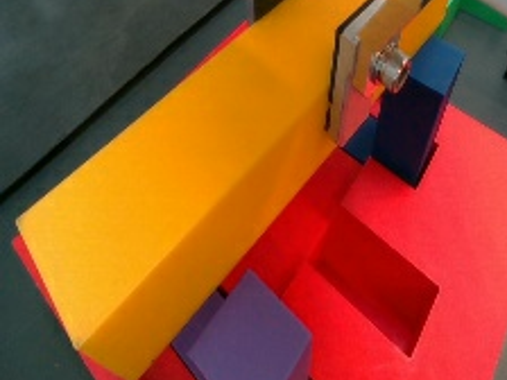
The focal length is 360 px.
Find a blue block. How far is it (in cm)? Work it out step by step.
Position in the image: (408, 121)
Edge pixels: (386, 99), (442, 117)
Size in pixels = sqrt((442 - 386)^2 + (117 - 99)^2) = 59 px
True size: about 2.9 cm
Depth = focal length * true size / size in pixels = 360 * 2.9 / 59 = 17.7 cm
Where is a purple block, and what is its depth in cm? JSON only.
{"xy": [254, 358], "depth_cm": 11.6}
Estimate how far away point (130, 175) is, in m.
0.10
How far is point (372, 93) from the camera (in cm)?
13.6
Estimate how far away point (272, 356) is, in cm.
11.6
